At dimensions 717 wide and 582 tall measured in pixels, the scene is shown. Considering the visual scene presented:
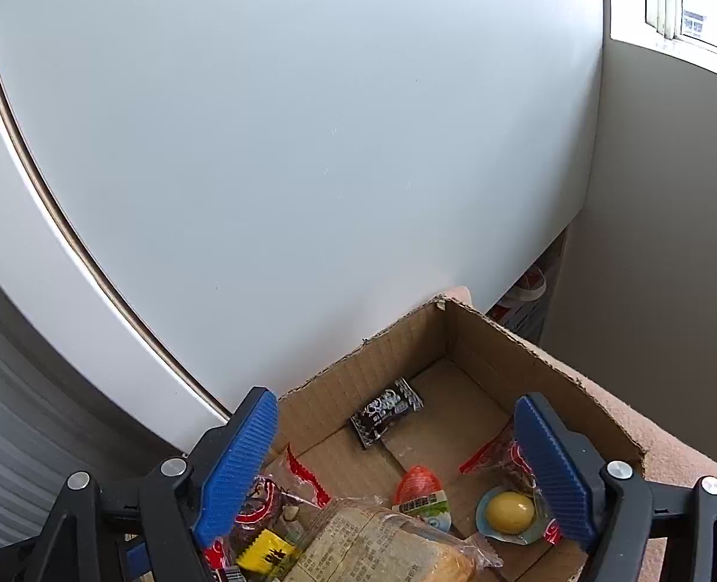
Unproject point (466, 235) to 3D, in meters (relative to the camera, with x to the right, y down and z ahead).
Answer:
(0.098, -0.052, 0.320)

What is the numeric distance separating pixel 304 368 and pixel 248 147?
158 millimetres

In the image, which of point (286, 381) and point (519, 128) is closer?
point (286, 381)

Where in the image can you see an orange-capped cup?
(421, 492)

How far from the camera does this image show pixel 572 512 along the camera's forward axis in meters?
0.060

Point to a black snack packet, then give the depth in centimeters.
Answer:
[386,411], 22.6 centimeters

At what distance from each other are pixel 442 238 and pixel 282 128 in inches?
6.94

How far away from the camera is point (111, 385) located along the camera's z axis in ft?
0.487

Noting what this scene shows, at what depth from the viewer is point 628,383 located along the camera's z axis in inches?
25.09

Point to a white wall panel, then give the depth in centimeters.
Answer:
(274, 162), 17.0 centimeters

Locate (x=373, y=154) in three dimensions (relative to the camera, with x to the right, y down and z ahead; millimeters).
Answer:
(8, -82, 208)

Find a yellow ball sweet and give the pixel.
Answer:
(509,512)

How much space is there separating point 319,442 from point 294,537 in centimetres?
7.2

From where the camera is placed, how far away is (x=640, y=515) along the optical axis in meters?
0.046

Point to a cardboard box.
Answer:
[557, 368]

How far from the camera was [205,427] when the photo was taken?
0.205 m

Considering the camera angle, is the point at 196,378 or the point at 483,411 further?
the point at 483,411

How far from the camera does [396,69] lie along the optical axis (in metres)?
0.186

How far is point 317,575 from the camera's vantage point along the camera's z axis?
12.6 cm

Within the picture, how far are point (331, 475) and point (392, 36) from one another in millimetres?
268

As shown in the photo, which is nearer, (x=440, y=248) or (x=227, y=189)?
(x=227, y=189)

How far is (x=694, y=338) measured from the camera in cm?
44.8
